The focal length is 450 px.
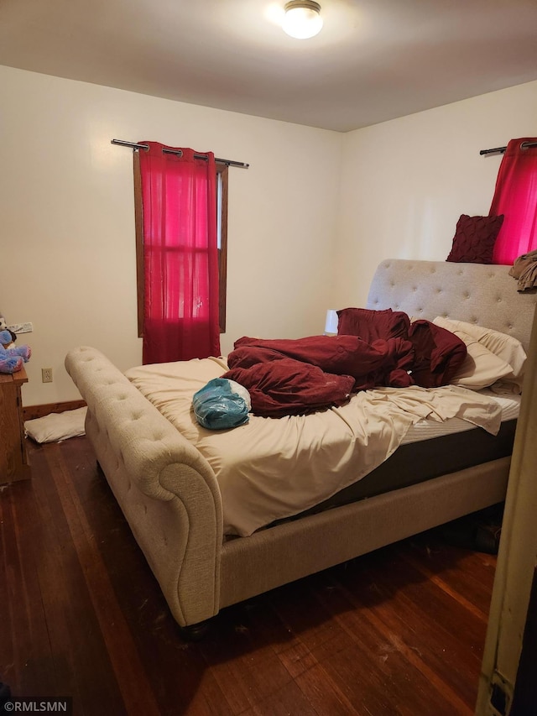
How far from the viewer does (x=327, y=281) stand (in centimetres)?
460

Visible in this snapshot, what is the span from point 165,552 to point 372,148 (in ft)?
12.4

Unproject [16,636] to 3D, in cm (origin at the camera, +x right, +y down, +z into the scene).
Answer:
(-87, 96, 156)

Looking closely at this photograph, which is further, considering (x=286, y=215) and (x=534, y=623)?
(x=286, y=215)

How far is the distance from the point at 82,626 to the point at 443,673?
4.11 ft

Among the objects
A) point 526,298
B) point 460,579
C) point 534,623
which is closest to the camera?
point 534,623

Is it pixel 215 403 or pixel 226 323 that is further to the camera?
pixel 226 323

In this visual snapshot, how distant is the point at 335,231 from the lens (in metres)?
4.52

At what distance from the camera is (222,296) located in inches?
158

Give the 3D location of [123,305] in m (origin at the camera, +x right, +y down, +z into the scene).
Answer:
(-1.15, -0.41, 3.58)

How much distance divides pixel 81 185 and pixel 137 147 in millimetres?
498

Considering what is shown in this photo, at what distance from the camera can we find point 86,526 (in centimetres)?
217

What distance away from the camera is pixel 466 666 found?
152cm

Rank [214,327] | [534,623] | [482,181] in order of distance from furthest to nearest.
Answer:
[214,327] → [482,181] → [534,623]

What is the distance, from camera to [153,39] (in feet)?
7.90

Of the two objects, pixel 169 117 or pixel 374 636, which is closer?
pixel 374 636

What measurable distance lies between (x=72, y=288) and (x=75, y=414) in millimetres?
943

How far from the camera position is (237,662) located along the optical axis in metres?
1.50

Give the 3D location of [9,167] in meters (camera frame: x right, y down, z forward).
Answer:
(-1.74, -1.28, 3.03)

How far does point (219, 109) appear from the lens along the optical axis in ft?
11.9

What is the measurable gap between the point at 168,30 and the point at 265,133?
1697mm

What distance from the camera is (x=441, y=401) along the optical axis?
2.15 meters

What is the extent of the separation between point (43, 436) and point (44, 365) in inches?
23.7
